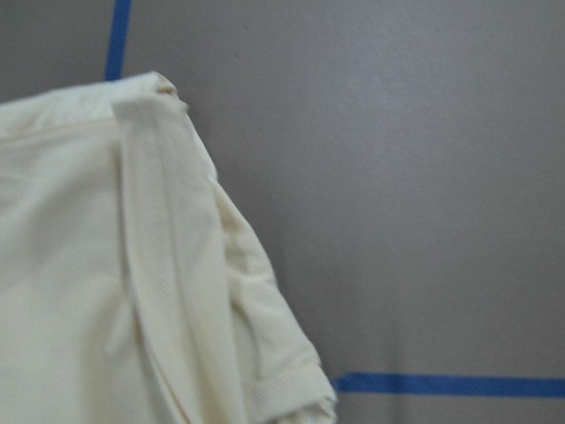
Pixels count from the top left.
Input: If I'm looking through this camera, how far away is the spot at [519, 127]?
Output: Approx. 28cm
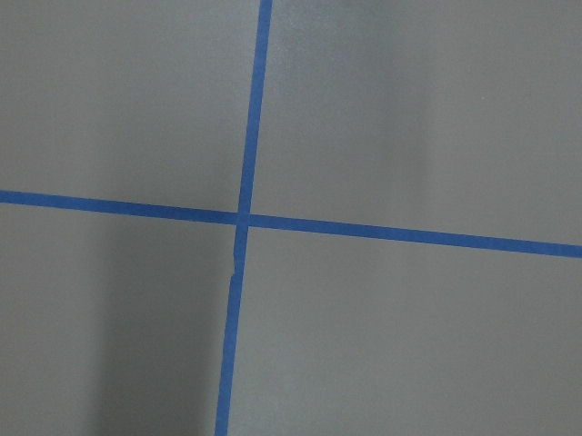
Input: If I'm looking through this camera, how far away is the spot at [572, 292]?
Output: Approx. 35cm
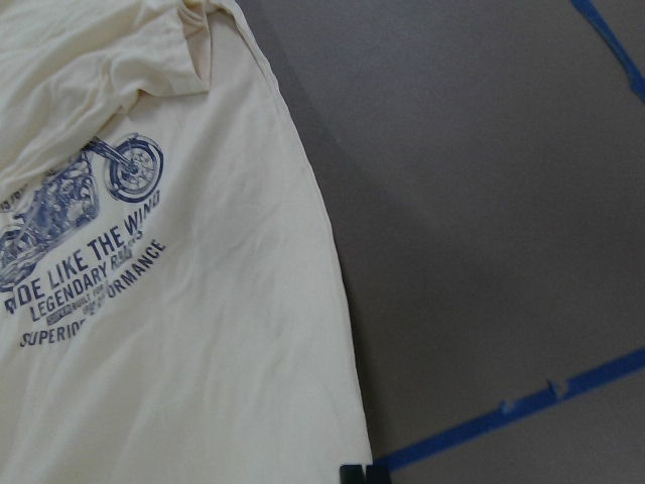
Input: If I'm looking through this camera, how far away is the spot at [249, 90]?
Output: Approx. 31cm
